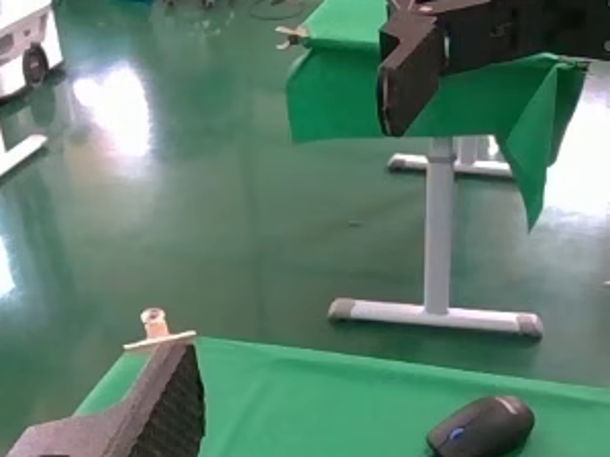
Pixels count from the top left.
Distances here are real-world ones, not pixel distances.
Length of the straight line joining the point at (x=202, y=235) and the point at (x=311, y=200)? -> 1.4 feet
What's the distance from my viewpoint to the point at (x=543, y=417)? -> 2.8 feet
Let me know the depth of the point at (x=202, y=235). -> 9.7 feet
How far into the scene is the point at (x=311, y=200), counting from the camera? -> 10.3 feet
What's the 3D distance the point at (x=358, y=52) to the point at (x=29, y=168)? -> 6.3 feet
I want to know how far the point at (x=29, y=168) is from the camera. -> 11.3 feet
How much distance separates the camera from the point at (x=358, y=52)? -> 6.2 feet
